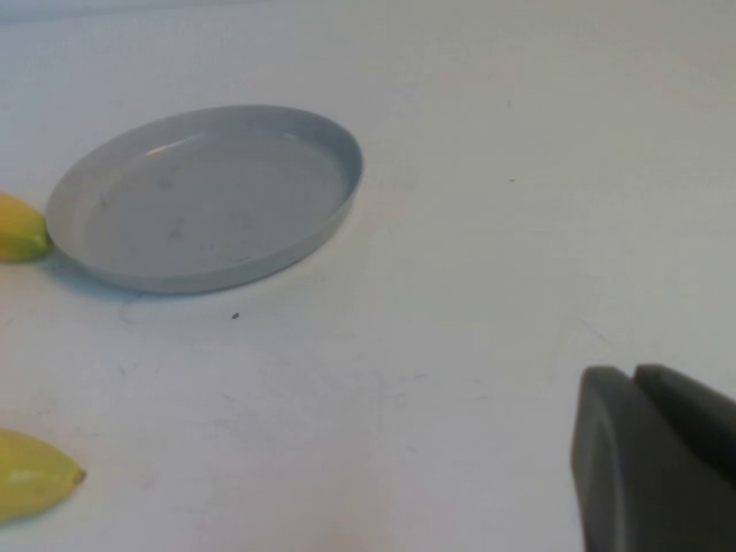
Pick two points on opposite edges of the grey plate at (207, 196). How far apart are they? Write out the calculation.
Real size ≈ 18.4 cm
Edge pixels: (50, 235), (362, 166)
Size in the image = sqrt((362 - 50)^2 + (235 - 166)^2) = 320 px
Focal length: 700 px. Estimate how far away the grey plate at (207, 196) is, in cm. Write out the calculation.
Depth = focal length * real size / size in the image = 700 * 18.4 / 320 = 40.2 cm
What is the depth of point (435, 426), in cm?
28.9
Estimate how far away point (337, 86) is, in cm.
54.6
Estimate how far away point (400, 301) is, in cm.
34.9
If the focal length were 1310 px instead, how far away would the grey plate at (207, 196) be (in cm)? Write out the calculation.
Depth = focal length * real size / size in the image = 1310 * 18.4 / 320 = 75.3 cm
